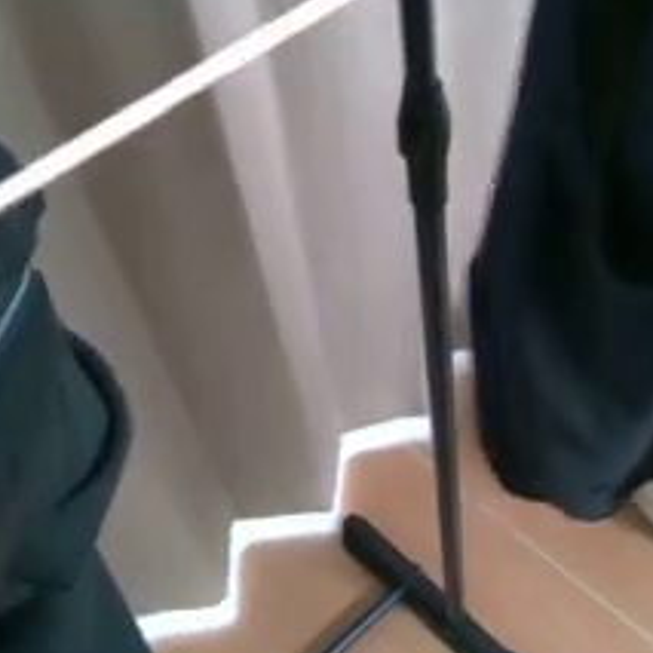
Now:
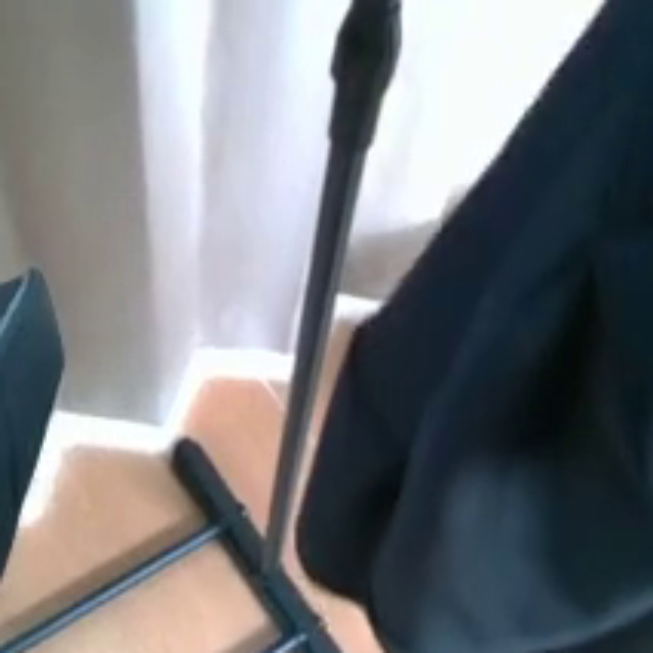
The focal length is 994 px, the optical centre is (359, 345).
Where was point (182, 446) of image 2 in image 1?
[349, 523]
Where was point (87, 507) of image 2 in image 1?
[277, 599]
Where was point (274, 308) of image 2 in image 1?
[401, 379]
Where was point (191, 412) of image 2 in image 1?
[350, 490]
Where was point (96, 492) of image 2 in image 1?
[281, 583]
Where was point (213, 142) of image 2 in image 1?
[312, 241]
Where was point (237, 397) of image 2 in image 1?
[387, 465]
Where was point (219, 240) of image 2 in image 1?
[338, 327]
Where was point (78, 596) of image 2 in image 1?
out of view
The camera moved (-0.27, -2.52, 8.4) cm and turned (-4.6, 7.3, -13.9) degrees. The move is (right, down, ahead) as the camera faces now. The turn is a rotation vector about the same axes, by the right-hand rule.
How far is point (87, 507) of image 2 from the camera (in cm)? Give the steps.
Same point in image 1: (277, 599)
Lens distortion: small
With the camera's turn undone = (277, 599) rotated by (4.6, -7.3, 13.9) degrees = (101, 478)
Disparity in y = 478 − 507 = -29 px
Pixels from centre = 478 − 345 = 133 px
Depth = (focal length × move down − pixels from centre × move ahead) / disparity = (994 × (-2.52) − 133 × 8.4) / (-29) = (-2504.88 − 1117.2) / (-29) = -3622.08 / (-29) = 124.9 cm
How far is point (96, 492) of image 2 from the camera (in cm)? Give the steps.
Same point in image 1: (281, 583)
Lens distortion: small
With the camera's turn undone = (281, 583) rotated by (4.6, -7.3, 13.9) degrees = (109, 464)
Disparity in y = 464 − 492 = -28 px
Pixels from centre = 464 − 345 = 119 px
Depth = (focal length × move down − pixels from centre × move ahead) / disparity = (994 × (-2.52) − 119 × 8.4) / (-28) = (-2504.88 − 999.6) / (-28) = -3504.48 / (-28) = 125.2 cm
